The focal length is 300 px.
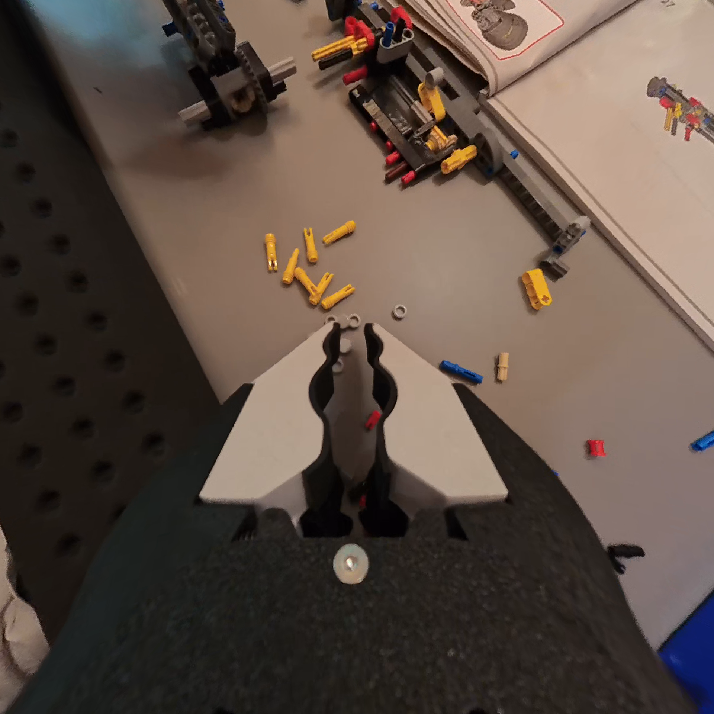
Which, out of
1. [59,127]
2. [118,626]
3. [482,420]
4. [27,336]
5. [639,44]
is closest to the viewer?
[118,626]

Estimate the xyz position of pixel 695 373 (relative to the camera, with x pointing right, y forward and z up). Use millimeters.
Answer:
(203, 180, -10)

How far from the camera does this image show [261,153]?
0.183 metres

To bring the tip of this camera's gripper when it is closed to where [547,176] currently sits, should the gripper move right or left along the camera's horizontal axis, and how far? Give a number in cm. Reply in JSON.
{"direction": "right", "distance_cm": 12.5}

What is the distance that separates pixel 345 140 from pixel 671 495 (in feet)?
0.928

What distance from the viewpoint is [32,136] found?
15.2cm

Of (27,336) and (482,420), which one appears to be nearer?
(482,420)

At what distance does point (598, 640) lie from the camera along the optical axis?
4.2 cm

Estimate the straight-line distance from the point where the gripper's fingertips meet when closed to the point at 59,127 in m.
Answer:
0.192

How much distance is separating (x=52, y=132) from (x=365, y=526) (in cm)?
26.1

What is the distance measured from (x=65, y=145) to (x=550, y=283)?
0.923ft

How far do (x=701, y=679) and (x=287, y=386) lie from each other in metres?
0.229

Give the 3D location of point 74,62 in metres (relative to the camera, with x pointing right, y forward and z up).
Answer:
(-0.172, 0.183, 0.180)

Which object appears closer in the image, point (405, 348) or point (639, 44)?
point (405, 348)

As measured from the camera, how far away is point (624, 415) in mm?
173

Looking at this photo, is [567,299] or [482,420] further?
[567,299]

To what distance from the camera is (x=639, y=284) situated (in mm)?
187

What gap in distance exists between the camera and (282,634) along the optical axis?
0.042 meters

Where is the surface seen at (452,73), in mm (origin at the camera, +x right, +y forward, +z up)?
(61, 192, 182)

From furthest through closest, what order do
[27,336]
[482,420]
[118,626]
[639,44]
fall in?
1. [639,44]
2. [27,336]
3. [482,420]
4. [118,626]

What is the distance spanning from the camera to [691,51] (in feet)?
0.693

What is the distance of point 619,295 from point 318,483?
0.216 metres

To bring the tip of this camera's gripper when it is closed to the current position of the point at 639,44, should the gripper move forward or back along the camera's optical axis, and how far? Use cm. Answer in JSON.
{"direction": "forward", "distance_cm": 5.7}

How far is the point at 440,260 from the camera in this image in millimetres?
181

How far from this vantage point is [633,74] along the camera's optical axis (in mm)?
205

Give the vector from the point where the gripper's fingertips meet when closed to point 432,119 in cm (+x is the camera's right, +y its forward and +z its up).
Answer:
(4.7, 3.1, 13.0)

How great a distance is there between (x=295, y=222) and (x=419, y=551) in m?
0.176
